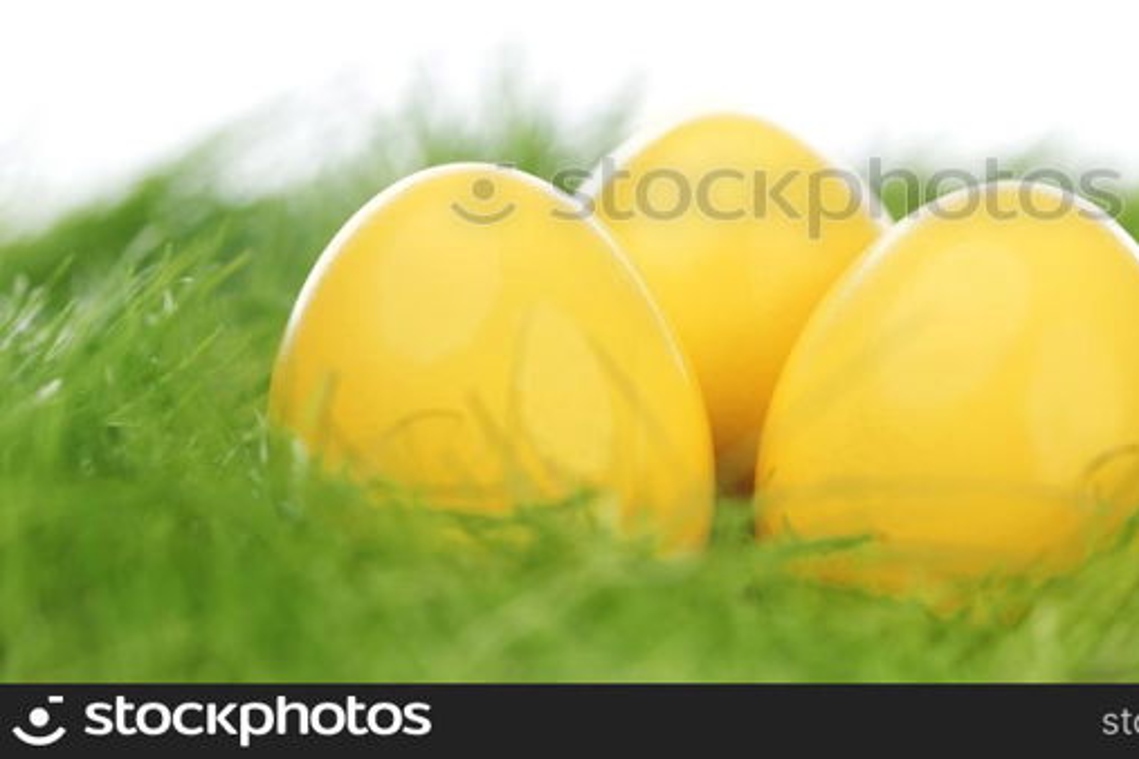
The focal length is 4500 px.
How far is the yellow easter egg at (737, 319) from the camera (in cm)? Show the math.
Edges: (602, 165), (751, 484)
True span ≈ 3.6 cm
Span in pixels = √((751 - 602)² + (484 - 165)²) = 352 px
Depth = focal length × true span / span in pixels = 4500 × 3.6 / 352 = 46.0 cm
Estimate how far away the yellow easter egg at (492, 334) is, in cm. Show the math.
Edges: (269, 395), (702, 398)
True span ≈ 4.1 cm
Span in pixels = √((702 - 269)² + (398 - 395)²) = 433 px
Depth = focal length × true span / span in pixels = 4500 × 4.1 / 433 = 42.6 cm
